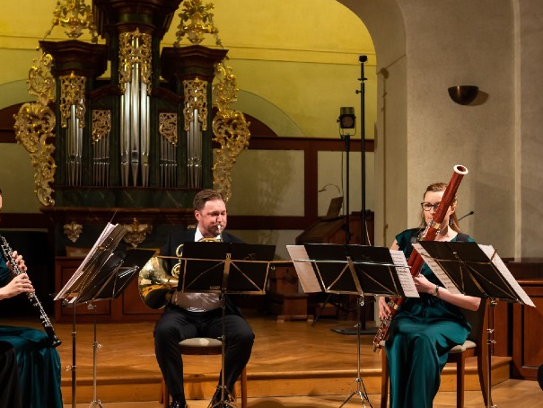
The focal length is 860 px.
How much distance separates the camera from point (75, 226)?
8560 mm

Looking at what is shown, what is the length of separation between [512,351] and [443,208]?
2.29 metres

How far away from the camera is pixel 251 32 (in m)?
11.1

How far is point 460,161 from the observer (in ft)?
21.4

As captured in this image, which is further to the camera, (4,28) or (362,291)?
(4,28)

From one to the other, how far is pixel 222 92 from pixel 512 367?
470cm

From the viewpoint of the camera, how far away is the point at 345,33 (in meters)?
11.4

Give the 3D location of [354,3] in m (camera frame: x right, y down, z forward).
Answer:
(0.68, -1.64, 7.17)

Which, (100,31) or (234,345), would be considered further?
(100,31)

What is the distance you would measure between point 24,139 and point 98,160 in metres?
0.76

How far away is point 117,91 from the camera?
8.87 m

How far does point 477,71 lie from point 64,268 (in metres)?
4.26

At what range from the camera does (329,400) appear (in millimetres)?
5074

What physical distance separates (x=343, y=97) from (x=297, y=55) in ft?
2.65

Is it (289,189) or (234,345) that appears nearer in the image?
(234,345)

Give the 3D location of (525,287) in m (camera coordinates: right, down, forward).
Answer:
(1.68, 0.55, 5.67)

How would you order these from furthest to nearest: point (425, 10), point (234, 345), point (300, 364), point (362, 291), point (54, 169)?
1. point (54, 169)
2. point (425, 10)
3. point (300, 364)
4. point (234, 345)
5. point (362, 291)

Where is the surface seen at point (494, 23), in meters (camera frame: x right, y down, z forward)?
(1.68, -1.35, 6.60)

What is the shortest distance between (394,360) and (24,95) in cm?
762

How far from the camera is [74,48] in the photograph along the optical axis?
8721 mm

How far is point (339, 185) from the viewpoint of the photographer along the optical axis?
1103cm

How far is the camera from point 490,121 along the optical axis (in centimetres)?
655

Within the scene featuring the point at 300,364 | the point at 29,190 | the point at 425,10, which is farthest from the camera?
the point at 29,190
